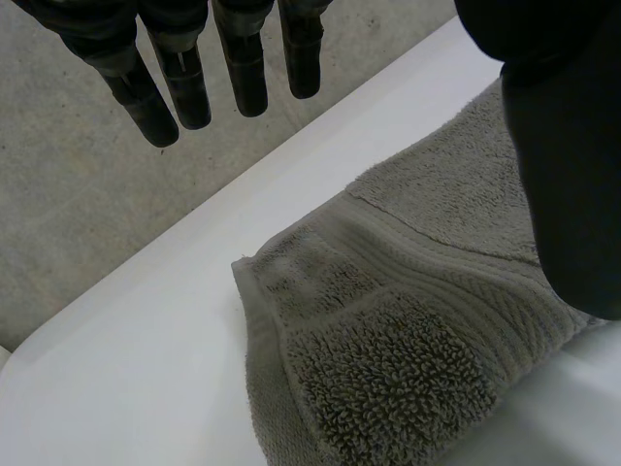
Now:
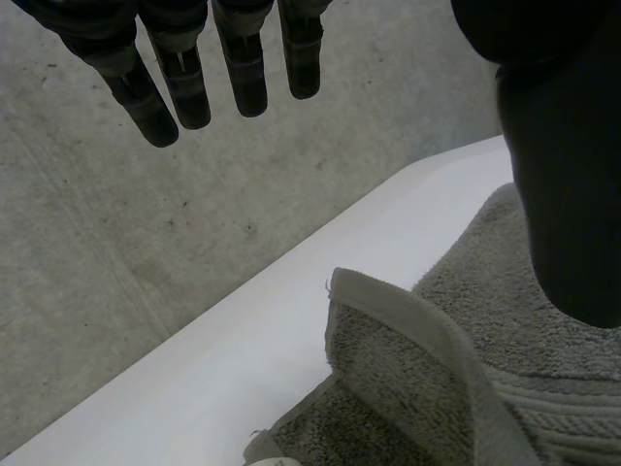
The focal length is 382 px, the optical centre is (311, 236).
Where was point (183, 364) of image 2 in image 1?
[334, 132]
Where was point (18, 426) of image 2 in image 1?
[196, 190]
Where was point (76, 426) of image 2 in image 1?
[246, 184]
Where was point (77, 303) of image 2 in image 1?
[226, 89]
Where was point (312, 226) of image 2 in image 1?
[434, 23]
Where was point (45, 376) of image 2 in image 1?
[209, 152]
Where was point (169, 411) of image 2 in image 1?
[341, 151]
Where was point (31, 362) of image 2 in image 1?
[198, 139]
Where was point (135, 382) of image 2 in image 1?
[287, 153]
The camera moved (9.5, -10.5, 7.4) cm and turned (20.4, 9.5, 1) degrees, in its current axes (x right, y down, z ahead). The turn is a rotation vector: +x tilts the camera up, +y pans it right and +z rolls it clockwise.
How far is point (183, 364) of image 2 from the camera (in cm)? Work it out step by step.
Match in image 1: (334, 132)
Lens distortion: small
Without the rotation = (334, 132) rotated by (-20.4, -9.5, -1) degrees = (269, 271)
Disparity in y = 271 - 364 = -93 px
Pixels from centre = 271 - 236 = 35 px
Depth = (focal length * move down - pixels from centre * move ahead) / disparity = (382 * (-10.5) - 35 * 7.4) / (-93) = (-4011 - 259) / (-93) = -4270 / (-93) = 45.9 cm
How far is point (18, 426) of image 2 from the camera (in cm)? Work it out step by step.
Match in image 1: (196, 190)
Lens distortion: small
Without the rotation = (196, 190) rotated by (-20.4, -9.5, -1) degrees = (119, 333)
Disparity in x = 119 - 18 = 101 px
Pixels from centre = 119 - 311 = -192 px
Depth = (focal length * move right - pixels from centre * move ahead) / disparity = (382 * 9.5 - (-192) * 7.4) / 101 = (3629 - (-1420.8)) / 101 = 5049.8 / 101 = 50.0 cm
